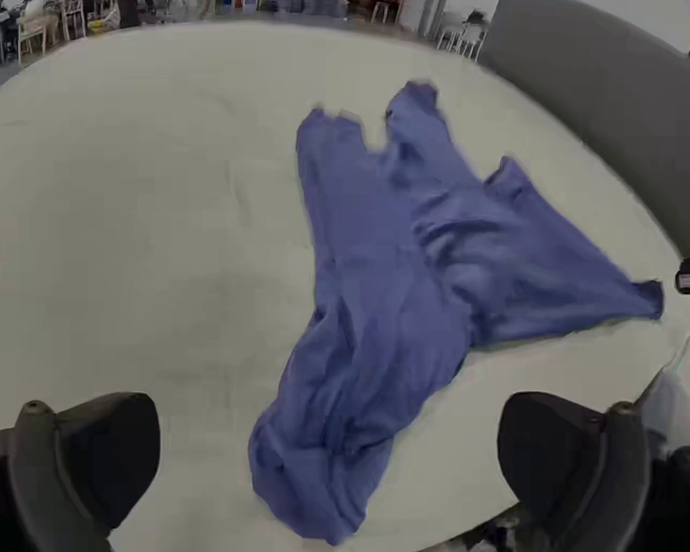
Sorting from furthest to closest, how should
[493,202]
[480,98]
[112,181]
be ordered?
[480,98], [493,202], [112,181]

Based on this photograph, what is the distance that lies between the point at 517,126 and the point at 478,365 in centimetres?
70.9

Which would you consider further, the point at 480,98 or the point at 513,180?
the point at 480,98

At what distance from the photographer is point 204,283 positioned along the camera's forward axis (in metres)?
0.227

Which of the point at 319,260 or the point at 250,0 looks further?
the point at 250,0

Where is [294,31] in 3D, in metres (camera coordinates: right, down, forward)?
(-0.174, -0.897, 0.863)

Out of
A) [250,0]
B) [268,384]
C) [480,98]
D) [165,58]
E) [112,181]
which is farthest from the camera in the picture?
[250,0]

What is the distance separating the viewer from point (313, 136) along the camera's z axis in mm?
365

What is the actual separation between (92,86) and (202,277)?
0.591m

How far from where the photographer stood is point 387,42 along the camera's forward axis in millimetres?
990

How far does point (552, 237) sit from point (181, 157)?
0.490 m

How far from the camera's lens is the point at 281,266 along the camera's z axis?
253mm

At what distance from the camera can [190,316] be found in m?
0.209

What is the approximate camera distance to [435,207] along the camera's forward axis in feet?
1.100

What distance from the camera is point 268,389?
0.652ft

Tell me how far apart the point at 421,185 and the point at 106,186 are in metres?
0.376

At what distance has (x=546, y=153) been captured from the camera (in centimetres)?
58.8

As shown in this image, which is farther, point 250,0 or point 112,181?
point 250,0

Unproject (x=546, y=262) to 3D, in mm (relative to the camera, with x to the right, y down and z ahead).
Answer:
(248, -11, 322)

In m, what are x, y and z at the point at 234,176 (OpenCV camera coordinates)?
(-0.121, -0.109, 0.305)

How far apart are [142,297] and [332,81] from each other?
0.552 metres

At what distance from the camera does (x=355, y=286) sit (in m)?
0.251

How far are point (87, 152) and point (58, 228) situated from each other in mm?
142
